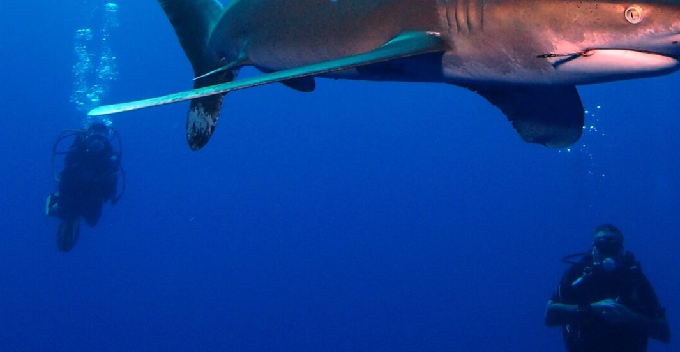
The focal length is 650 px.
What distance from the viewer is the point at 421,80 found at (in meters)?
2.60

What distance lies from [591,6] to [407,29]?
680 millimetres

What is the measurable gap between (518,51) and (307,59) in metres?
0.91

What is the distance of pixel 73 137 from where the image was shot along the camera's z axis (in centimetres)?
1699

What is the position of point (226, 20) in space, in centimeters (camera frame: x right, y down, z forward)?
(-48, -72, 309)

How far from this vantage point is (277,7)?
2653 millimetres

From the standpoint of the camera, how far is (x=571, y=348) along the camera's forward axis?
24.9 feet

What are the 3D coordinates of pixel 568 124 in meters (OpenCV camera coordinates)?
(0.97, -0.22, 2.63)

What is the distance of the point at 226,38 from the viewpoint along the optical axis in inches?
122

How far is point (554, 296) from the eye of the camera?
24.5 feet

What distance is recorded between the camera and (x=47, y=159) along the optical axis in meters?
83.7

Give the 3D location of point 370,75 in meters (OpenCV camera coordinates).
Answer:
(0.13, -0.39, 2.50)

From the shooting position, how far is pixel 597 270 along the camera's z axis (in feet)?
23.6

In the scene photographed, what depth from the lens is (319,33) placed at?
95.1 inches
